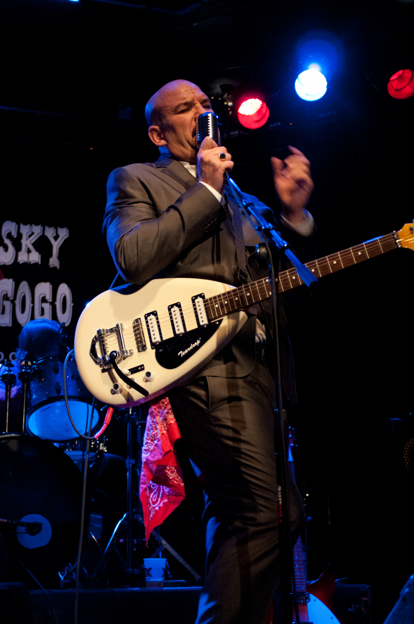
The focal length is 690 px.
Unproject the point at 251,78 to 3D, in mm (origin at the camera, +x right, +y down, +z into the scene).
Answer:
(393, -2055, 6130)

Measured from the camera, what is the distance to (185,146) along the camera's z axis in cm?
283

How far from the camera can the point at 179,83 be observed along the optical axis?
292cm

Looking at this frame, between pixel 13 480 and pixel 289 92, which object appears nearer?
pixel 13 480

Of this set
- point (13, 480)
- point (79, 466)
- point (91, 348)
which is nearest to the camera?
point (91, 348)

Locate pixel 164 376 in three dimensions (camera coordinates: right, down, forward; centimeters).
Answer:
(-14, 21, 230)

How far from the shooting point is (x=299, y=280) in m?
2.41

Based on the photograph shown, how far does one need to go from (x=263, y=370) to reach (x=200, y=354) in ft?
0.82

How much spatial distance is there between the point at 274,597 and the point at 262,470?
48 cm

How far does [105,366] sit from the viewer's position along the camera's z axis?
7.82 feet

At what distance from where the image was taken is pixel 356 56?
19.3ft

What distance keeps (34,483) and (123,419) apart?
1138mm

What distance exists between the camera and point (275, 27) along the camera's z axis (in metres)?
5.92

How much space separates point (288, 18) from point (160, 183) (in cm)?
385

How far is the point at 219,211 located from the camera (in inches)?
94.2

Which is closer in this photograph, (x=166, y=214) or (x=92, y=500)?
(x=166, y=214)

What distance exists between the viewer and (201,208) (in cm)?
233

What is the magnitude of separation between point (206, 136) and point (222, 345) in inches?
28.5

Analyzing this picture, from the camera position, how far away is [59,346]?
556 cm

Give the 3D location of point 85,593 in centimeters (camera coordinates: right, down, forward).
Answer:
(-55, 128, 317)

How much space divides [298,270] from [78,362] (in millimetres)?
853

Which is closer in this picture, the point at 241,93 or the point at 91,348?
the point at 91,348

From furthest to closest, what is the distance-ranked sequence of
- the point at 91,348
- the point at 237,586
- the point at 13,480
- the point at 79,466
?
the point at 79,466 > the point at 13,480 > the point at 91,348 > the point at 237,586
